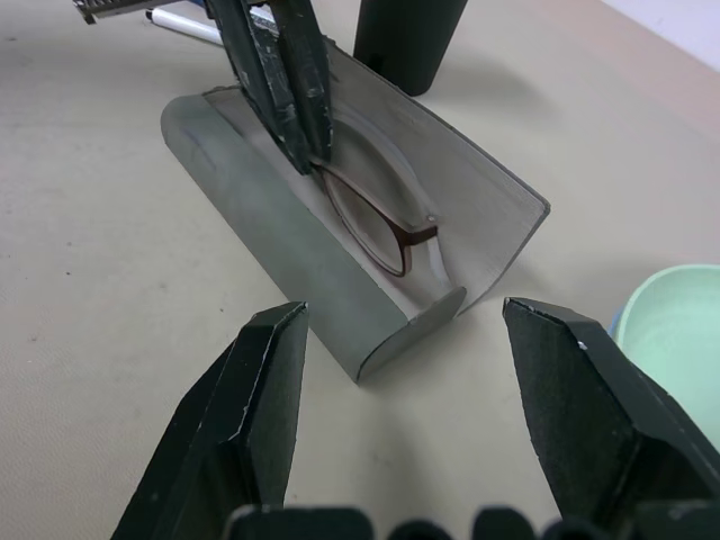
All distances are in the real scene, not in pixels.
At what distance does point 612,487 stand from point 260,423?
5.3 centimetres

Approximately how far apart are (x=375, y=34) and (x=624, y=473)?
0.266 metres

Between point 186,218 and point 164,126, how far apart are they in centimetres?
4.4

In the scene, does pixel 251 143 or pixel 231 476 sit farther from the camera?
pixel 251 143

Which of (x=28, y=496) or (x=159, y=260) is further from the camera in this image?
(x=159, y=260)

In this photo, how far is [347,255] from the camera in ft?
0.528

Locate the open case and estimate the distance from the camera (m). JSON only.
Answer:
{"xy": [282, 263], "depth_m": 0.168}

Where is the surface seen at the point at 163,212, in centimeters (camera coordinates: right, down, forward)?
(-8.1, -2.5, 18.9)

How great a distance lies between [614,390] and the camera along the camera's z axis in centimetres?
6.5

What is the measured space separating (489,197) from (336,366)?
91 millimetres

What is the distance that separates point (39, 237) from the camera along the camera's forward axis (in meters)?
0.167

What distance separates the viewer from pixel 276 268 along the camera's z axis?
172 mm

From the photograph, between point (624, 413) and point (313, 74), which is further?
point (313, 74)

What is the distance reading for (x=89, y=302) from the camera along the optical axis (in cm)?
15.6

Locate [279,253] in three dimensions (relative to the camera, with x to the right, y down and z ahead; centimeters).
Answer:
(-2.8, -0.6, 16.8)

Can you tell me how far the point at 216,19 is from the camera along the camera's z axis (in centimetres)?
15.4

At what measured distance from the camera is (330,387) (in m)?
0.159

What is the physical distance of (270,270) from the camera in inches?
6.95
